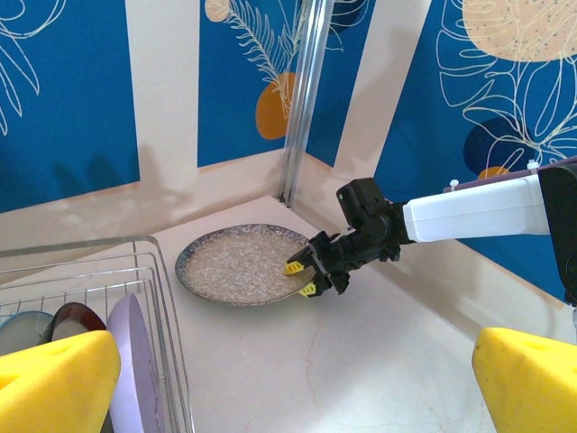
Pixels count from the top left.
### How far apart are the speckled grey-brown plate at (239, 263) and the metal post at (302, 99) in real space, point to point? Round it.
About 17 inches, straight-line.

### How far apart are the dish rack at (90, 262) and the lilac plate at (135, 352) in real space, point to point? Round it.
About 16 inches, straight-line.

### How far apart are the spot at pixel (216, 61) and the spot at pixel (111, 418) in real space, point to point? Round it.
About 23 inches, straight-line.

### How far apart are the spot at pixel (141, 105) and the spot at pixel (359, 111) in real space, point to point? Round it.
About 17 inches, straight-line.

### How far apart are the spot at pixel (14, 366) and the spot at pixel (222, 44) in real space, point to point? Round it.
About 27 inches, straight-line.

